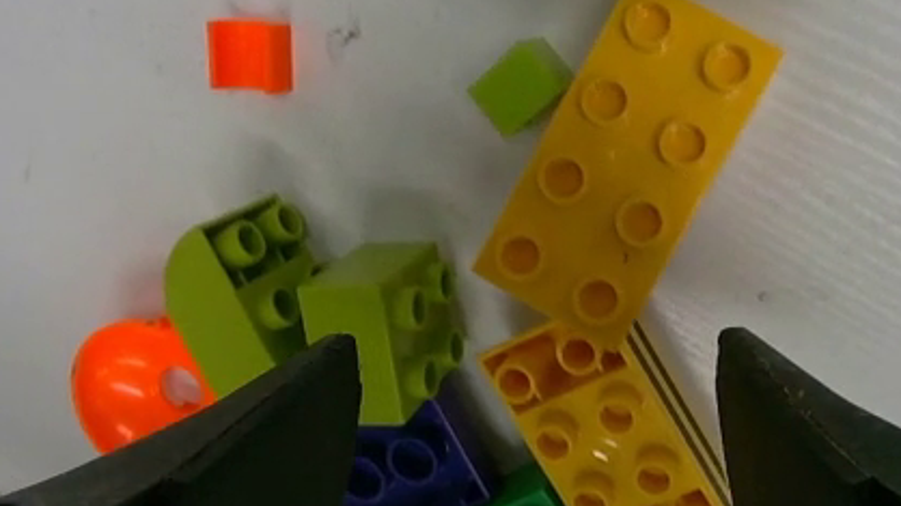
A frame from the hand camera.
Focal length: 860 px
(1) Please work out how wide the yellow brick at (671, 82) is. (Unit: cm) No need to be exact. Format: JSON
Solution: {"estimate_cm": 3}
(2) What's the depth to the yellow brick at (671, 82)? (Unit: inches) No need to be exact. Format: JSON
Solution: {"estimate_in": 6}
